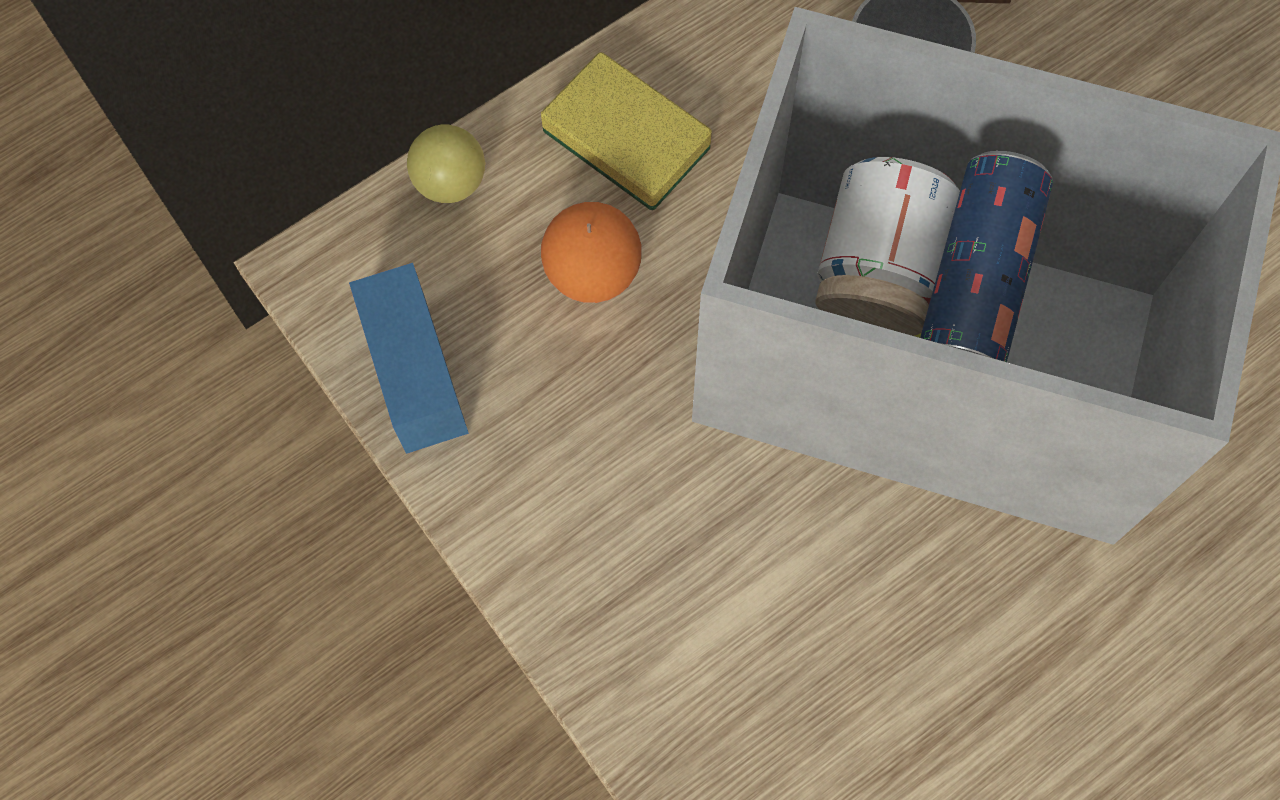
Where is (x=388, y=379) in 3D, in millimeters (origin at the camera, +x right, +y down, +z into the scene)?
(-169, -14, 1016)

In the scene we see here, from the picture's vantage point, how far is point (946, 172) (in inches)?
40.36

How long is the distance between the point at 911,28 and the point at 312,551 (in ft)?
3.115

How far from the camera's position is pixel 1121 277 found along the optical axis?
42.62 inches

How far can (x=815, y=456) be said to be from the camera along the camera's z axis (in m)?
1.053

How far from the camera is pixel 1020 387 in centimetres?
84.3

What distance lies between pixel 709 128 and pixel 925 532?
13.17 inches

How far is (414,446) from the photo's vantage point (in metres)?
1.051

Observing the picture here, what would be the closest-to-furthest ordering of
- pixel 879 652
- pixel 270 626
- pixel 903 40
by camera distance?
pixel 903 40 < pixel 879 652 < pixel 270 626

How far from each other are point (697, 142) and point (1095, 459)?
1.254 ft

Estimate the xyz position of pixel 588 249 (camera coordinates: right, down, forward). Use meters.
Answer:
(-0.035, -0.103, 1.041)

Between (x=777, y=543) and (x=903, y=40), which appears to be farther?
(x=777, y=543)

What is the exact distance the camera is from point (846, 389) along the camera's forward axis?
92.3 cm

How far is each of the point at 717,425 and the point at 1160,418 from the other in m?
0.323

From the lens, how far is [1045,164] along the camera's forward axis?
0.980 metres

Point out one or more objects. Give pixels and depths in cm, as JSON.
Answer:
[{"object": "block", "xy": [408, 358], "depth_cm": 102.1}, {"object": "can", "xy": [989, 254], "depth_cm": 89.7}]

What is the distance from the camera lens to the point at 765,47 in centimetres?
117.0

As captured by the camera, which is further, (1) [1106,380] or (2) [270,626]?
(2) [270,626]
